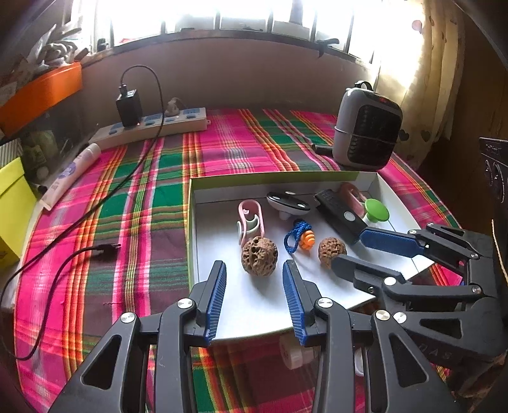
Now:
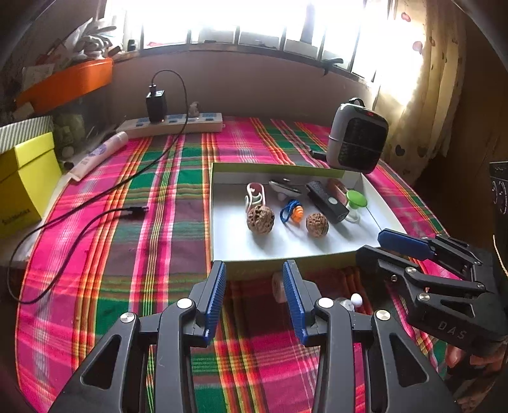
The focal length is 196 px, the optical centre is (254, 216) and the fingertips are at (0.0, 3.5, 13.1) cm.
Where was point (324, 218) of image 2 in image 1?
[342, 245]
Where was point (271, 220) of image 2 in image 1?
[274, 259]
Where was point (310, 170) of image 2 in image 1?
[317, 174]
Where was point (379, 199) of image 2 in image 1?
[397, 202]
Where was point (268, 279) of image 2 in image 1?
[274, 340]
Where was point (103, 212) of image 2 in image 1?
[74, 252]
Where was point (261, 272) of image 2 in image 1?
[264, 336]
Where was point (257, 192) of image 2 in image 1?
[252, 214]
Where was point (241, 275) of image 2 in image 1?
[241, 340]
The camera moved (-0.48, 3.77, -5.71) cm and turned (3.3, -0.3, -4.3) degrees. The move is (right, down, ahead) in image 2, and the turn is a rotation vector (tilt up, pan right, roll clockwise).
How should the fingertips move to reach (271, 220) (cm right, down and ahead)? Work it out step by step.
Match in image 1: (274, 259)
Lens distortion: small
Corrected for the turn = (274, 259) rotated by (-3.3, 0.3, 4.3) degrees = (272, 272)
Shift in y = 272 - 220 = 52 px
Pixels from centre = 272 - 216 = 56 px
Depth = (focal length * move down - pixels from centre * move ahead) / shift = (196 * 3.77 - 56 * (-5.71)) / 52 = (738.92 - (-319.76)) / 52 = 1058.68 / 52 = 20.4 cm
Right of the camera = (x - centre x) * depth / focal length = (271 - 254) * 20.4 / 196 = 1.8 cm
Down from the camera = (y - centre y) * depth / focal length = (220 - 216) * 20.4 / 196 = 0.4 cm
Offset = (right, down, depth) - fingertips = (1.8, 0.4, 20.4) - (0.0, 3.5, 13.1) = (1.8, -3.1, 7.3) cm
Between the fingers? no
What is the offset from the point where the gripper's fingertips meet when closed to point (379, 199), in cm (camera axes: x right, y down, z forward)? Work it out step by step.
Match in image 1: (397, 202)
Lens distortion: too large to triangulate
Estimated depth ≈ 24.9 cm
Right of the camera ≈ 18.7 cm
Down from the camera ≈ -2.4 cm
Offset = (right, down, depth) - fingertips = (18.7, -2.4, 24.9) - (0.0, 3.5, 13.1) = (18.7, -5.9, 11.8) cm
Between the fingers? no
